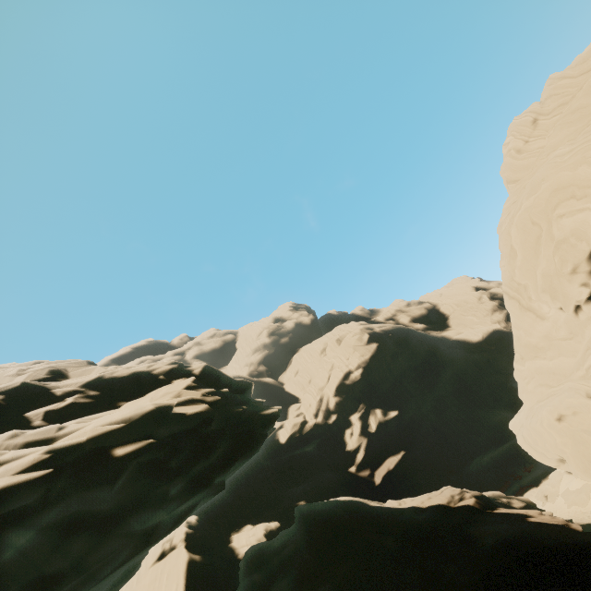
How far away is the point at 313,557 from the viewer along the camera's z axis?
637 inches

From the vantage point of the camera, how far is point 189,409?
32.1ft

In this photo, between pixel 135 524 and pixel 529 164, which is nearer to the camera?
pixel 135 524

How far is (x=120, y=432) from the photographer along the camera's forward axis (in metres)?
8.47

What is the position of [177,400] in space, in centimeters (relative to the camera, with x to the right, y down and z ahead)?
(-420, 374, 1054)

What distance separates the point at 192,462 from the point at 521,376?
115ft

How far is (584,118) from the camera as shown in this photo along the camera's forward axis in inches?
1162

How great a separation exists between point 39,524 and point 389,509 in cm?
1730

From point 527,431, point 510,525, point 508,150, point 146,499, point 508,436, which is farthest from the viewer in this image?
point 508,436

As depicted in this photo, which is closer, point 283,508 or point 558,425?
point 558,425

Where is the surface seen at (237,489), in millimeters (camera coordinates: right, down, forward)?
(-8362, 28163, 42812)

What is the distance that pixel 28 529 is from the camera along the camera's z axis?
705cm

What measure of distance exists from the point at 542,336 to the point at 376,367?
3148 cm

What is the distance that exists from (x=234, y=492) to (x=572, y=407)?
40.9 m

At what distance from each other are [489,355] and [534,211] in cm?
5135

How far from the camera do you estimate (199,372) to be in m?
15.4

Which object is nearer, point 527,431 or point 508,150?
point 527,431

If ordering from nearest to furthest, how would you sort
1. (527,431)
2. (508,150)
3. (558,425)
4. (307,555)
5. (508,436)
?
(307,555) < (558,425) < (527,431) < (508,150) < (508,436)

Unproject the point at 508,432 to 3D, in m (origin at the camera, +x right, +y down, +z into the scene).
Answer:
(35.36, 22.78, 49.09)

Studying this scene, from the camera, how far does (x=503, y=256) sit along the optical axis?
32031 mm

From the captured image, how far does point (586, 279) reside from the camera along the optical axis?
23.8 meters

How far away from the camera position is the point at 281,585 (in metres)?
15.9

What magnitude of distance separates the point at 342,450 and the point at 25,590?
48.6 meters
